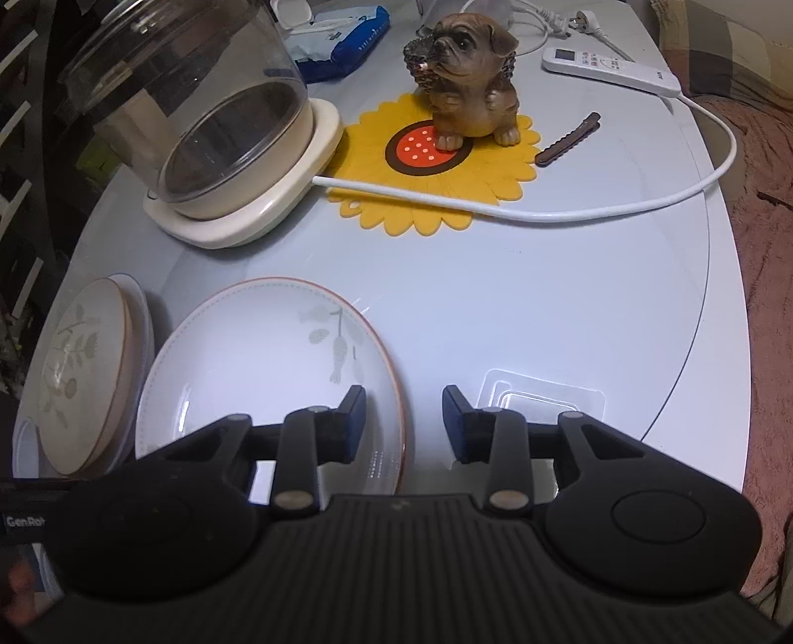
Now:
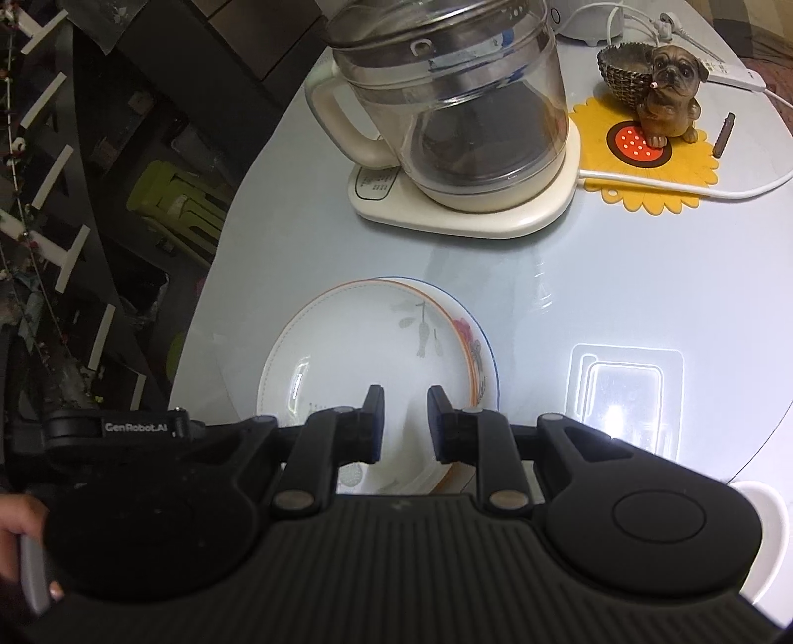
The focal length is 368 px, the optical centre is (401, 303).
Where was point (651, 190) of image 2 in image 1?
[406, 204]
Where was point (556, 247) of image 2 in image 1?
[266, 264]
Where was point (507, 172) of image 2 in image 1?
[197, 182]
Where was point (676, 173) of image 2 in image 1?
[455, 183]
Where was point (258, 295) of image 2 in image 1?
[89, 275]
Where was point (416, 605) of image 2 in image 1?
on the gripper
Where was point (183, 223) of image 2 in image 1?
hidden
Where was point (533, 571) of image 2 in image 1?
on the gripper
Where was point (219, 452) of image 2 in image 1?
on the gripper
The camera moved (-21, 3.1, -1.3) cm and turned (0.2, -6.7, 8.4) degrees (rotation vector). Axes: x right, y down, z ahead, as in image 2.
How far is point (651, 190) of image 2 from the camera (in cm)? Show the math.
In image 1: (406, 204)
Lens distortion: too large to triangulate
Depth by eye ≈ 27.2 cm
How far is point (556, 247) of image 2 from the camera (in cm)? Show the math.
In image 1: (266, 264)
Lens distortion: too large to triangulate
Depth by eye ≈ 29.4 cm
